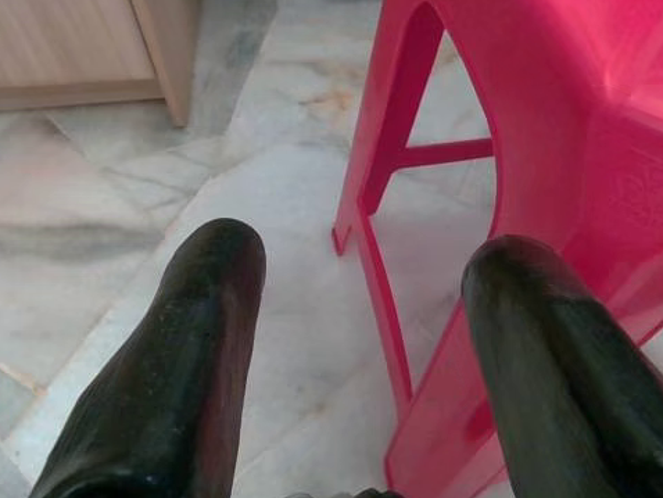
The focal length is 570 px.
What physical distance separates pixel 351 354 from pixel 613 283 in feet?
1.419

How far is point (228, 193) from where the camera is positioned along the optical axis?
0.738 metres

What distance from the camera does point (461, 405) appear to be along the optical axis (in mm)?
341

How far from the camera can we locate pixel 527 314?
77 mm

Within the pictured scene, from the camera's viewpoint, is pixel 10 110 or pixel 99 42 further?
pixel 10 110

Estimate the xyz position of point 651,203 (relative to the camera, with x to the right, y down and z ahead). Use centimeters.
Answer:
(10.3, -1.5, 18.1)

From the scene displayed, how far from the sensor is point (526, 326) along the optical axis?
7.6 centimetres

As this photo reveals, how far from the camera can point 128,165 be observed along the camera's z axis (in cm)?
76.9

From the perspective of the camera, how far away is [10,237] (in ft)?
2.326

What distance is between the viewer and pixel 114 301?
2.158ft

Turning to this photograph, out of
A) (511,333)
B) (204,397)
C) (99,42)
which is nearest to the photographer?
(204,397)

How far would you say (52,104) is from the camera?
2.610 feet

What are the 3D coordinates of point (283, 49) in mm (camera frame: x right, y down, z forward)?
(-77, -316, 881)

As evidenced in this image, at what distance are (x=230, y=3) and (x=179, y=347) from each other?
38.82 inches

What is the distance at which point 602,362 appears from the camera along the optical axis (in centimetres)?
6.4

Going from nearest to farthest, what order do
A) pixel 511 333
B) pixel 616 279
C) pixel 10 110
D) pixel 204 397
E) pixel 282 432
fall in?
pixel 204 397 < pixel 511 333 < pixel 616 279 < pixel 282 432 < pixel 10 110

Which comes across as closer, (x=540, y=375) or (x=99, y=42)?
(x=540, y=375)

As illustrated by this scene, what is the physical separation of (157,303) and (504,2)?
8.29 inches

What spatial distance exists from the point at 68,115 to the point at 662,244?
0.826m

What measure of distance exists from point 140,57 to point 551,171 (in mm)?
608

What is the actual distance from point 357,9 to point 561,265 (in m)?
0.932

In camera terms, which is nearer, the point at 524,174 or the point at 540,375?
the point at 540,375

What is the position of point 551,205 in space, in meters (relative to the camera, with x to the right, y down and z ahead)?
(0.082, -0.016, 0.211)
